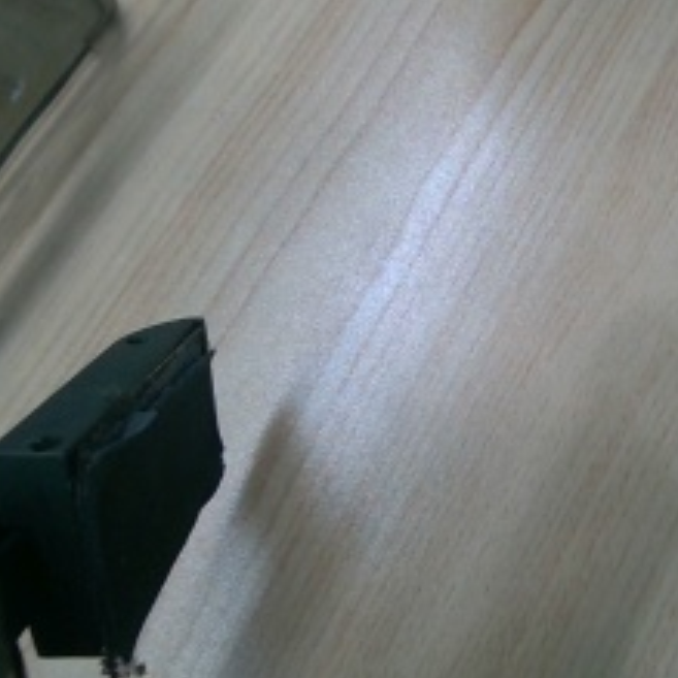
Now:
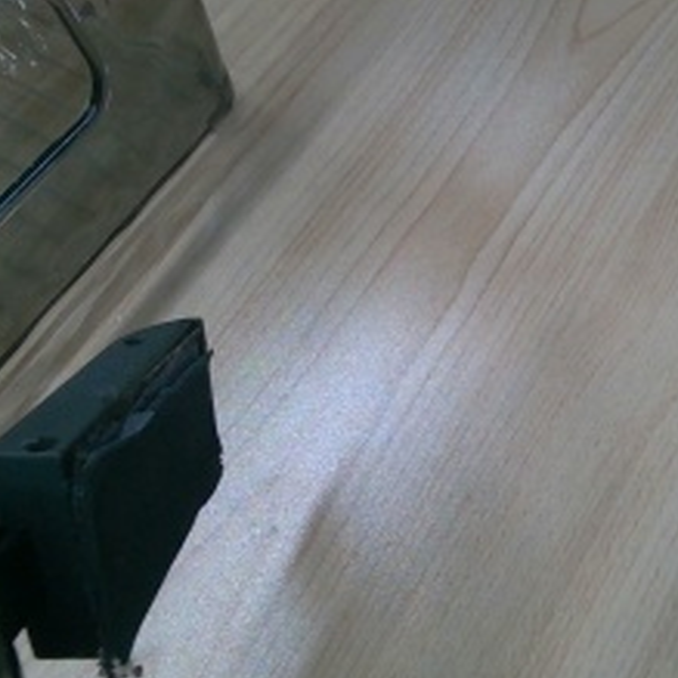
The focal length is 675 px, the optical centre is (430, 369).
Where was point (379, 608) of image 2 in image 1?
[314, 630]
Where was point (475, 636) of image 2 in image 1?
[430, 659]
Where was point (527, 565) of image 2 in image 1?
[492, 569]
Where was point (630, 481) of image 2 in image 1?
[616, 460]
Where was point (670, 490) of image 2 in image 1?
[665, 469]
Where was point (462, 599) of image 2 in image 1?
[414, 614]
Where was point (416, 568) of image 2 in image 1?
[357, 579]
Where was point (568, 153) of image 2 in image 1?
[532, 51]
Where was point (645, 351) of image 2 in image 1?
[632, 296]
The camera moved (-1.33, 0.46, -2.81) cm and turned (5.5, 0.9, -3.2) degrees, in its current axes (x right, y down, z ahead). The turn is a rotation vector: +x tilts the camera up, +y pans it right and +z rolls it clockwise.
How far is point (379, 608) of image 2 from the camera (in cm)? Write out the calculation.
In image 1: (314, 630)
Lens distortion: small
Corrected for the turn = (314, 630) rotated by (-5.5, -0.9, 3.2) degrees = (281, 701)
Disparity in x = 281 − 379 = -98 px
Pixels from centre = 281 − 430 = -149 px
Depth = (focal length × move right − pixels from centre × move ahead) ÷ disparity = (675 × (-1.33) − (-149) × (-2.81)) ÷ (-98) = (-897.75 − 418.69) ÷ (-98) = -1316.44 ÷ (-98) = 13.4 cm
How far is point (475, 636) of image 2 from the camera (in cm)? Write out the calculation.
In image 1: (430, 659)
Lens distortion: small
Corrected for the turn = (430, 659) rotated by (-5.5, -0.9, 3.2) degrees = (400, 739)
Disparity in y = 739 − 636 = 103 px
Pixels from centre = 739 − 369 = 370 px
Depth = (focal length × move down − pixels from centre × move ahead) ÷ disparity = (675 × 0.46 − 370 × (-2.81)) ÷ 103 = (310.5 − (-1039.7)) ÷ 103 = 1350.2 ÷ 103 = 13.1 cm
